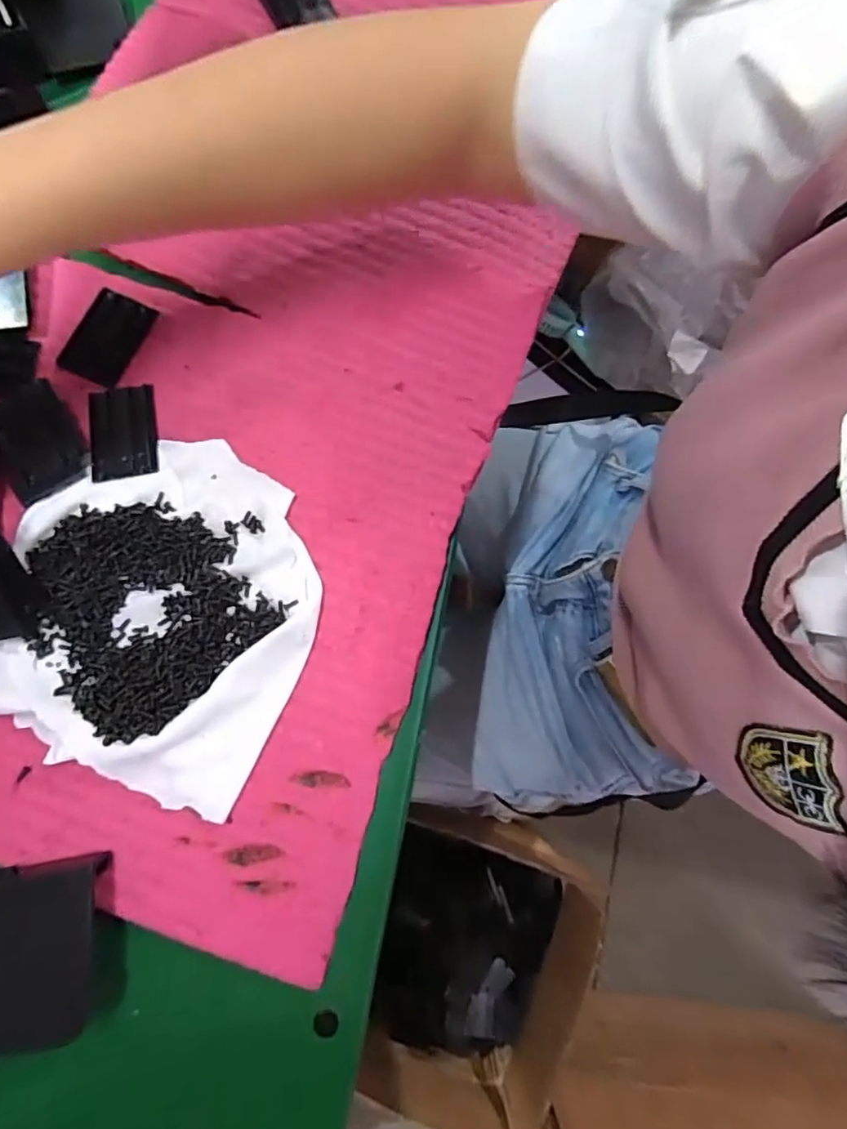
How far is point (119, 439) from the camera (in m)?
0.316
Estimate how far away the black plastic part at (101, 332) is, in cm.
32.9
